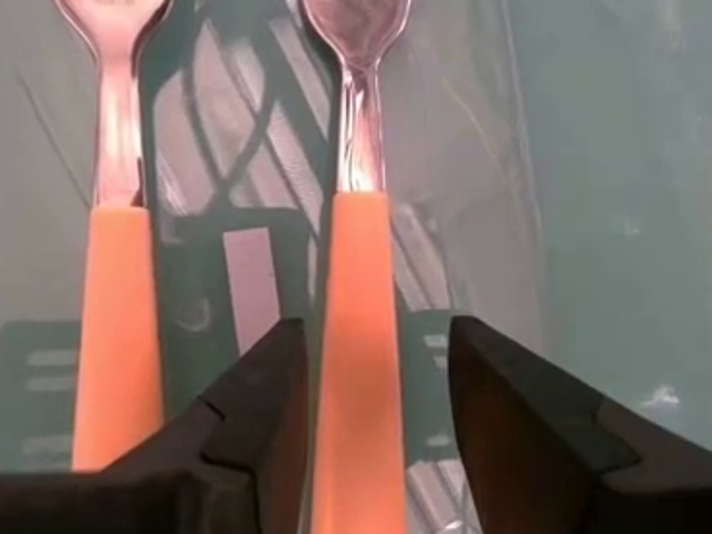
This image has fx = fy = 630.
### what is distance of the orange-handled fork at (353, 296) to the camera
4 in

### How much distance lies between pixel (99, 320) and the orange-handled fork at (353, 296), point to point?
2 in

### In three-dimensional space, how far apart are pixel (231, 266) and pixel (95, 33)?
2 in

### In this picture, how far from the camera is pixel (231, 266)?
5 in

### Say how far pixel (687, 91) is from pixel (124, 45).
5 in

### Depth estimate for pixel (95, 33), please.
4 in

### What is the distance between the camera and pixel (349, 78)?
5 in

